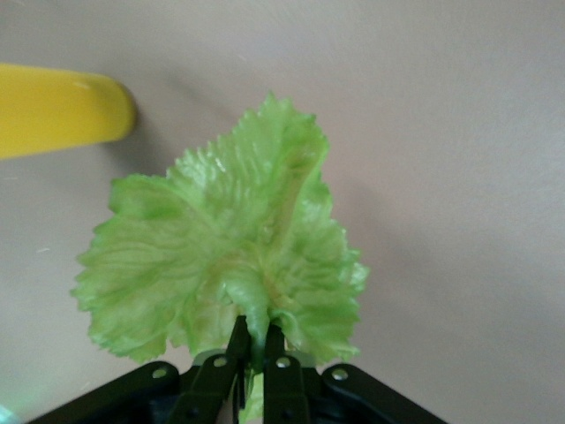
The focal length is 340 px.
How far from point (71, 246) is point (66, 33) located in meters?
0.17

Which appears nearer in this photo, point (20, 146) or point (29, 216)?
point (20, 146)

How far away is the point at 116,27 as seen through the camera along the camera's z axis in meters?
0.24

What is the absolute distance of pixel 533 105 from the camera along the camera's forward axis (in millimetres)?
196

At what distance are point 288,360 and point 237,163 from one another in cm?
8.1

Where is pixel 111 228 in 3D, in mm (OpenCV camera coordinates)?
(-71, 6, 140)

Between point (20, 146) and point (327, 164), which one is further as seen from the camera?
point (327, 164)

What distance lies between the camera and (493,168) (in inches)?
8.26

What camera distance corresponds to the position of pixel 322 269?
145mm

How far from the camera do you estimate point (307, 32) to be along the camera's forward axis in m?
0.21

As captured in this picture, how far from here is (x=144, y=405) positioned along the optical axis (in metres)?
0.10

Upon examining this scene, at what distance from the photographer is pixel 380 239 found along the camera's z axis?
0.24m

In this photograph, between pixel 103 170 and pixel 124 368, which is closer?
pixel 103 170

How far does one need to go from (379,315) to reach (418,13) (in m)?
0.20

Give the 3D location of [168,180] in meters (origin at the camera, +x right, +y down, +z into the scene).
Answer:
(-0.051, -0.014, 0.148)

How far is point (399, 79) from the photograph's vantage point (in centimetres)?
20.7

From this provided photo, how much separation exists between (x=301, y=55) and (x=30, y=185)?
254 mm
